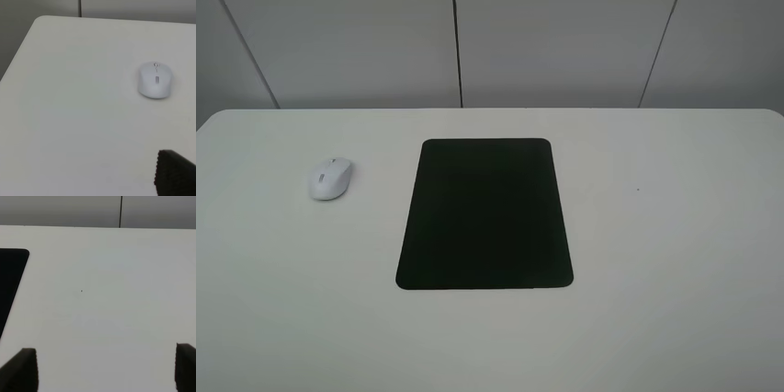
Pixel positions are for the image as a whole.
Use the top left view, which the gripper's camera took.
In order to align with the mouse at (155,79), should the arm translate left or right? Answer: right
At what distance from the camera does the mouse at (155,79) appear, in inches? Number only. Answer: 17.4
